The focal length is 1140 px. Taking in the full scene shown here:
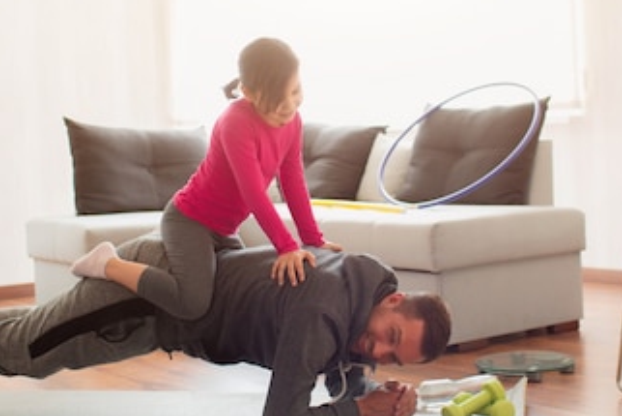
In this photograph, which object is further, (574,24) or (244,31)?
(244,31)

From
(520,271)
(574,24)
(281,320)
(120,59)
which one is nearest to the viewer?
(281,320)

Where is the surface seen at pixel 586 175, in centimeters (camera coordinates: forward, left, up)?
(602, -147, 17)

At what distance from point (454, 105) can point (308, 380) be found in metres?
3.91

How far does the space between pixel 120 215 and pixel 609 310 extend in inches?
90.0

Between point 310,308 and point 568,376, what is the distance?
4.41 feet

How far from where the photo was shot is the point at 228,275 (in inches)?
124

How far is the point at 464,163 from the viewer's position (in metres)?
4.90

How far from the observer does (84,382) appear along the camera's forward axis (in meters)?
4.08

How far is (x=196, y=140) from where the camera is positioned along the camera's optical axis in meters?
5.80

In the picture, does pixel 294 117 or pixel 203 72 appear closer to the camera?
pixel 294 117

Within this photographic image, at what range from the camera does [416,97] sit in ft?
22.0

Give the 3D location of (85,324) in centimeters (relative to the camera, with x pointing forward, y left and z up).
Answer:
(310, 60, -31)

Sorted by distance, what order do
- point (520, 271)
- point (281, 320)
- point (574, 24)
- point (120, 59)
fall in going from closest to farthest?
point (281, 320)
point (520, 271)
point (574, 24)
point (120, 59)

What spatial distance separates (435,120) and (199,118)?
8.99 ft

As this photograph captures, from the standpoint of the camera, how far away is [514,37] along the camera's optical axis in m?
6.14

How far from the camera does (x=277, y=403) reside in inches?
114

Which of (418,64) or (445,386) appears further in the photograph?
(418,64)

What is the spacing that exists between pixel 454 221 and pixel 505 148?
70cm

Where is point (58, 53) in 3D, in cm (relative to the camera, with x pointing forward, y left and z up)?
(696, 152, 93)

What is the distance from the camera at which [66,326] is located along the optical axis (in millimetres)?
3098

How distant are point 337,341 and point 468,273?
1522mm

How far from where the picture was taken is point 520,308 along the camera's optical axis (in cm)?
446
